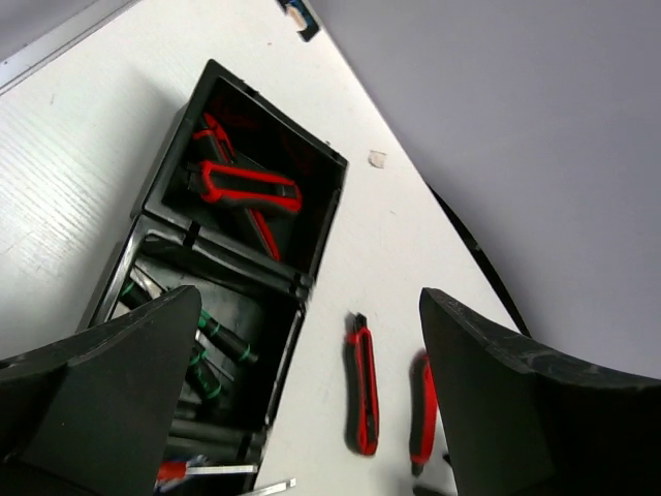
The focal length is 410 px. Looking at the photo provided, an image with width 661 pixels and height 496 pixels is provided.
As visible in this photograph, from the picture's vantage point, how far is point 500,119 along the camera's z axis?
465 mm

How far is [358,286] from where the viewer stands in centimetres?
46.9

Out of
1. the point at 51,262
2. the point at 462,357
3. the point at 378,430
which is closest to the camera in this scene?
the point at 462,357

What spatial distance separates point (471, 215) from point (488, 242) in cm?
6.3

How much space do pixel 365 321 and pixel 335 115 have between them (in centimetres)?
23.5

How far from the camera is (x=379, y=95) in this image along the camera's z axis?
0.500m

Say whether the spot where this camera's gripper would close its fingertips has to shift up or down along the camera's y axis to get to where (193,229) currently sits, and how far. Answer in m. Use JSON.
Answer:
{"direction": "up", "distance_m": 0.031}

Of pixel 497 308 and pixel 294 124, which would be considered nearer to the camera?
pixel 294 124

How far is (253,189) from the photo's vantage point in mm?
321

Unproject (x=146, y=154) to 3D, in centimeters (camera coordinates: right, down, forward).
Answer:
(-14.1, -7.8, 32.2)

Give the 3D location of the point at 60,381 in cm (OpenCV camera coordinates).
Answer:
(-4.8, 2.4, 7.3)

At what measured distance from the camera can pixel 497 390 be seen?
8.5 centimetres

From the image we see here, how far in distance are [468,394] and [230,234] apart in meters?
0.287

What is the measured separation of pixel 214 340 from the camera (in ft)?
1.114

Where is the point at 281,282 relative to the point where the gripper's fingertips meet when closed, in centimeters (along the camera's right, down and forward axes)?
(-2.6, 0.6, 15.7)

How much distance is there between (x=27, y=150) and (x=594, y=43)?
47.0 centimetres

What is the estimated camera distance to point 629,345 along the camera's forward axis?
2.186 ft

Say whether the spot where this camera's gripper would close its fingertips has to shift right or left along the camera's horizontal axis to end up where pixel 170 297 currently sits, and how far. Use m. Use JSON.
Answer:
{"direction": "left", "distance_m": 0.043}

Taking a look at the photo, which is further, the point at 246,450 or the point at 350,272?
the point at 350,272

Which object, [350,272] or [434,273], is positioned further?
[434,273]

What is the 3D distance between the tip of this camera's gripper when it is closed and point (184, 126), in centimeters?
17.3

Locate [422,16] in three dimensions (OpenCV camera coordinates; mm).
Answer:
(102, -240, 409)

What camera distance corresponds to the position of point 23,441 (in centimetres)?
6.5

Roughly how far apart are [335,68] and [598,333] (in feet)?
2.015

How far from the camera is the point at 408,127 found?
0.525 metres

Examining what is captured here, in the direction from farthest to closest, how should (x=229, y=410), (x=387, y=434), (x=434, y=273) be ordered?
(x=434, y=273), (x=387, y=434), (x=229, y=410)

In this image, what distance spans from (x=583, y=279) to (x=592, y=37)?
0.370 meters
